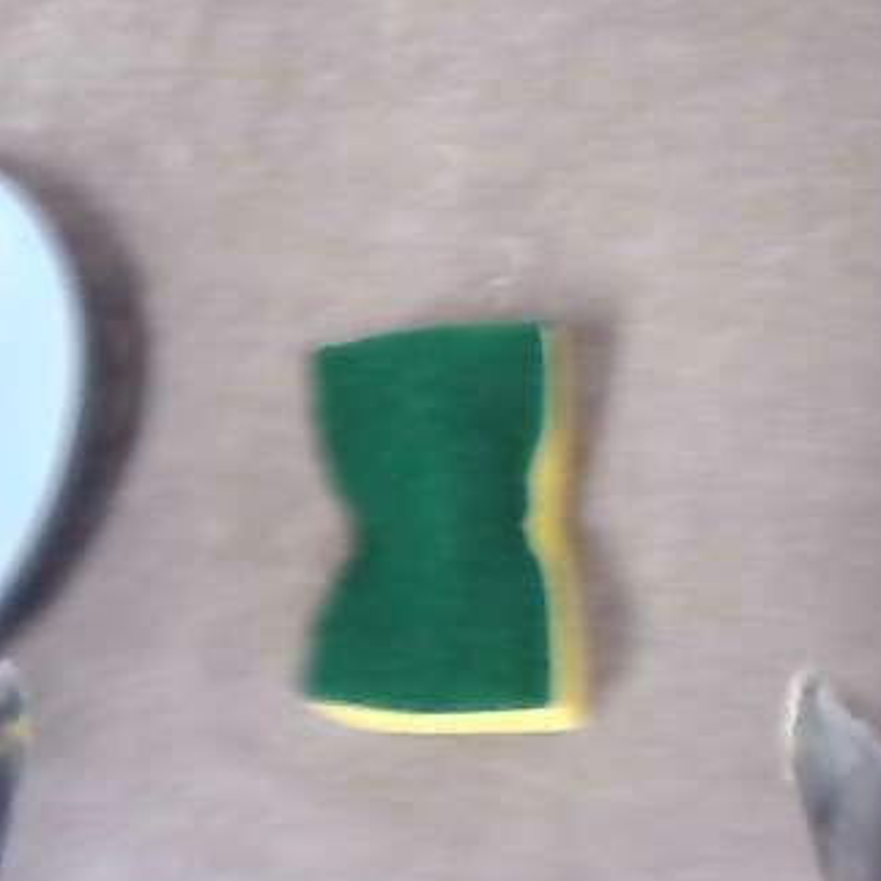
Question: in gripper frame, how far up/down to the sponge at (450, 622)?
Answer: 0.071 m down

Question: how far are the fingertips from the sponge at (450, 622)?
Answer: 0.177 m

